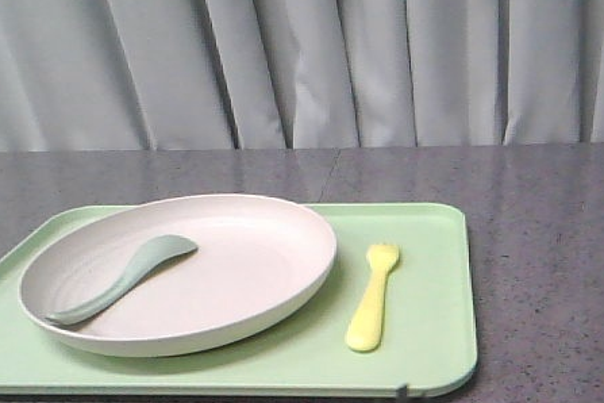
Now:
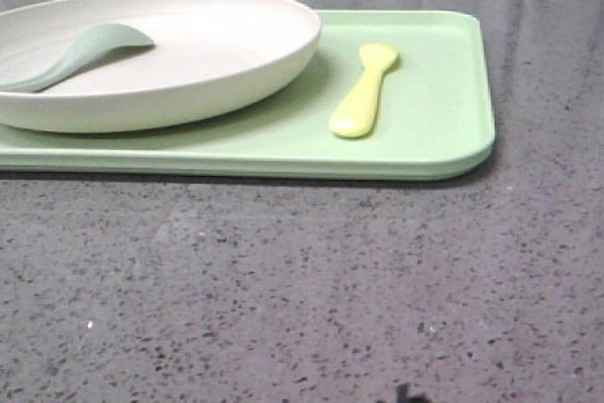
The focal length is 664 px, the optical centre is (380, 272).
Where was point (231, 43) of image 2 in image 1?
[260, 243]
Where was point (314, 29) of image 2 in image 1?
[332, 245]
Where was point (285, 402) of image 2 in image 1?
out of view
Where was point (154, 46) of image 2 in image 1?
[198, 249]
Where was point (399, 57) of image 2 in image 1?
[400, 255]
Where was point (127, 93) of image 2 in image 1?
[189, 333]
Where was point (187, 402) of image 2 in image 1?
out of view
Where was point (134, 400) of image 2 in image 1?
out of view
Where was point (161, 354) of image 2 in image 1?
out of view
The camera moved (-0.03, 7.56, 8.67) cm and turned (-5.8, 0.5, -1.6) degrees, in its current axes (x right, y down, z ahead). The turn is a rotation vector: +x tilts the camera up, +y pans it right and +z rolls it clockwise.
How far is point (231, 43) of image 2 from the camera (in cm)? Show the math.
Match in image 1: (260, 243)
Lens distortion: small
With the camera's turn undone = (260, 243) rotated by (5.8, -0.5, 1.6) degrees = (255, 172)
Disparity in y = 172 - 43 = 129 px
Pixels from centre = 172 - 272 = -100 px
Depth = (focal length * move down - pixels from centre * move ahead) / disparity = (664 * 7.56 - (-100) * 8.67) / 129 = (5019.84 - (-867)) / 129 = 5886.84 / 129 = 45.6 cm
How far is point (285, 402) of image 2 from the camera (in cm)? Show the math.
Match in image 1: out of view, so can't triangulate
Estimated depth: about 19.3 cm
